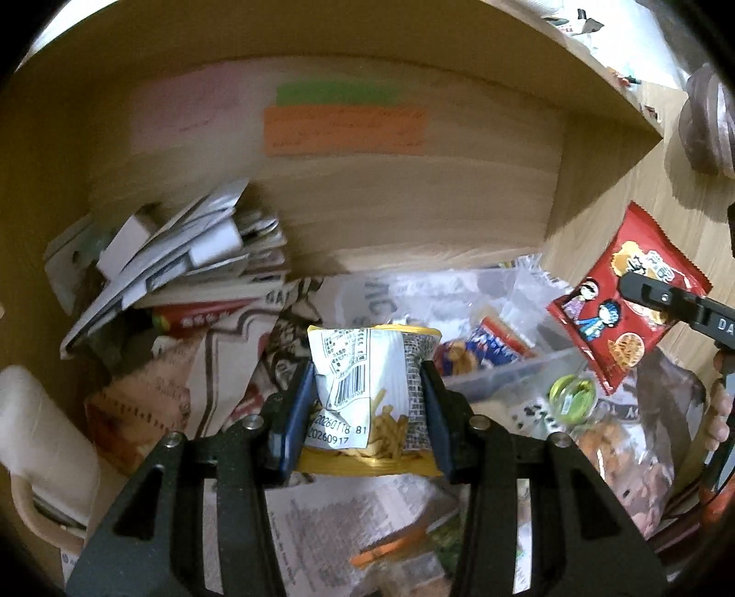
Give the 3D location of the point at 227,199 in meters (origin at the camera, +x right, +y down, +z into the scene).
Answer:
(-0.120, -0.084, 0.213)

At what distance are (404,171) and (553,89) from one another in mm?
254

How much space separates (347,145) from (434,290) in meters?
0.26

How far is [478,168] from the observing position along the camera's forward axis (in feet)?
1.25

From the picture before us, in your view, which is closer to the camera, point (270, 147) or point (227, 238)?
point (227, 238)

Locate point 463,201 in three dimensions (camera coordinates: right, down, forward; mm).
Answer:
(152, -148, 408)

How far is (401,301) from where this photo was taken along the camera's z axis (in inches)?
16.54

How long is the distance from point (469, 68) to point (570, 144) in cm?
28.8

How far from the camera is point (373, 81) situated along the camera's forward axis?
0.27m

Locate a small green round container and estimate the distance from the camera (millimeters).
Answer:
[572,395], 204 millimeters

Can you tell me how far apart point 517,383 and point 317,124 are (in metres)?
0.36

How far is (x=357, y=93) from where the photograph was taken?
27.8 centimetres

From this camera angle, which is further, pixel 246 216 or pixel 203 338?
pixel 246 216

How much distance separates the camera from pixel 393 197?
0.37 m

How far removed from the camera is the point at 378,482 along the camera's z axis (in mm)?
185

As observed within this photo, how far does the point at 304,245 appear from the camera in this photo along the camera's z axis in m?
0.37

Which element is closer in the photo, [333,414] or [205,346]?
[333,414]

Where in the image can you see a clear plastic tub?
(502,371)

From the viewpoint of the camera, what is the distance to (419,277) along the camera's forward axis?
44.8 cm
